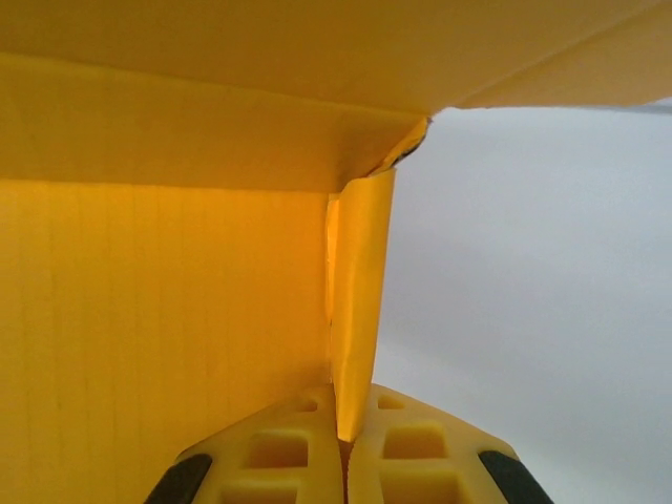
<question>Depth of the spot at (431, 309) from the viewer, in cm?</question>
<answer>around 31.9 cm</answer>
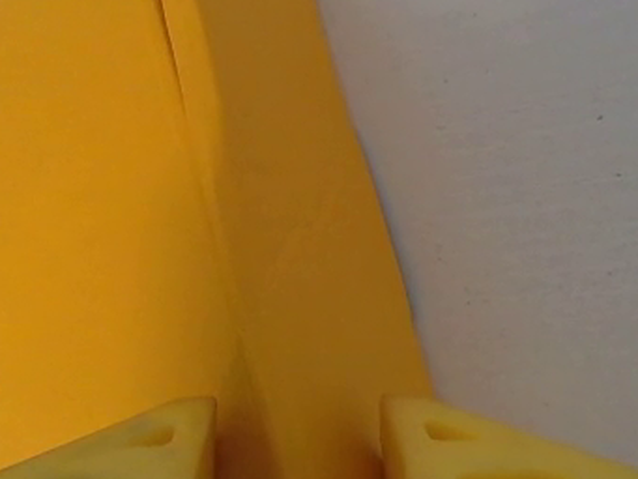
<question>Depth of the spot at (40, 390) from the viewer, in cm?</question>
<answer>around 10.8 cm</answer>
